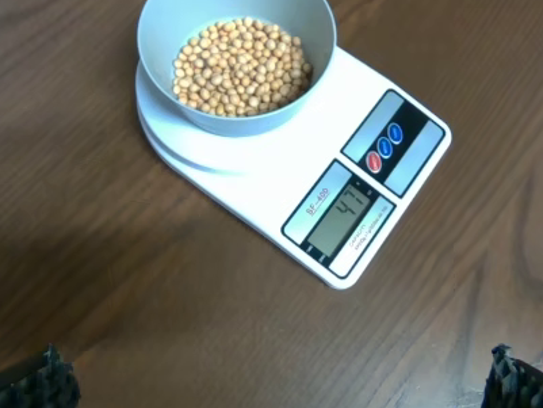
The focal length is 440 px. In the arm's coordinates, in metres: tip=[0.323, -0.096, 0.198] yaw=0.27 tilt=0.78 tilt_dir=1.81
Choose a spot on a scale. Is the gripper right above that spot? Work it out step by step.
Scale: pixel (317, 180)
Spot straight below the gripper: (271, 375)
Error right in the picture ≈ 0.030 m
Error up in the picture ≈ 0.130 m
Picture right, in the arm's axes = (cos(yaw), sin(yaw)) = (cos(0.27), sin(0.27)) = (0.964, 0.267)
Picture up, in the arm's axes = (-sin(yaw), cos(yaw)) = (-0.267, 0.964)
Move = error right × picture right + error up × picture up = 0.030 × (0.964, 0.267) + 0.130 × (-0.267, 0.964) = (-0.006, 0.133) m
Target = tip + move = (0.323, -0.096) + (-0.006, 0.133) = (0.317, 0.037) m
Length of the move = √((-0.006)² + 0.133²) = 0.133 m
Lined up (within 0.02 m)? 0.133 ≥ 0.02, so no
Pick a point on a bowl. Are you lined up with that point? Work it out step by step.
Bowl: pixel (186, 4)
Spot straight below the gripper: (271, 375)
Error right in the picture ≈ -0.061 m
Error up in the picture ≈ 0.235 m
Picture right, in the arm's axes = (cos(yaw), sin(yaw)) = (cos(0.27), sin(0.27)) = (0.964, 0.267)
Picture up, in the arm's axes = (-sin(yaw), cos(yaw)) = (-0.267, 0.964)
Move = error right × picture right + error up × picture up = -0.061 × (0.964, 0.267) + 0.235 × (-0.267, 0.964) = (-0.122, 0.210) m
Target = tip + move = (0.323, -0.096) + (-0.122, 0.210) = (0.201, 0.114) m
Length of the move = √((-0.122)² + 0.210²) = 0.243 m
Lined up (within 0.02 m)? 0.243 ≥ 0.02, so no
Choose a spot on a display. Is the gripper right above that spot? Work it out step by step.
Display: pixel (341, 217)
Spot straight below the gripper: (271, 375)
Error right in the picture ≈ 0.048 m
Error up in the picture ≈ 0.105 m
Picture right, in the arm's axes = (cos(yaw), sin(yaw)) = (cos(0.27), sin(0.27)) = (0.964, 0.267)
Picture up, in the arm's axes = (-sin(yaw), cos(yaw)) = (-0.267, 0.964)
Move = error right × picture right + error up × picture up = 0.048 × (0.964, 0.267) + 0.105 × (-0.267, 0.964) = (0.018, 0.114) m
Target = tip + move = (0.323, -0.096) + (0.018, 0.114) = (0.341, 0.018) m
Length of the move = √(0.018² + 0.114²) = 0.115 m
Lined up (within 0.02 m)? 0.115 ≥ 0.02, so no
